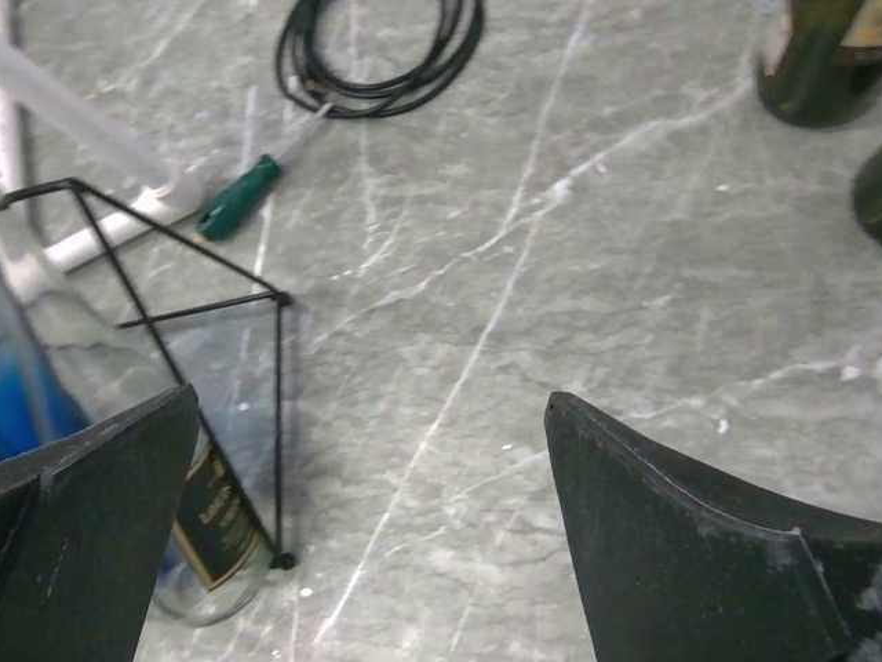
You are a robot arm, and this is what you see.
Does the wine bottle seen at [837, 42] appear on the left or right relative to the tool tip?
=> Easy: right.
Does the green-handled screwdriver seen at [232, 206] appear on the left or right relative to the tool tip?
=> Easy: left.
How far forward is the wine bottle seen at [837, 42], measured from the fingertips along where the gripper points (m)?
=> 0.226 m from the fingertips.
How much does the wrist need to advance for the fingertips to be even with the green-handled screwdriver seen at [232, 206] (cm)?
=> Around 30.4 cm to go.
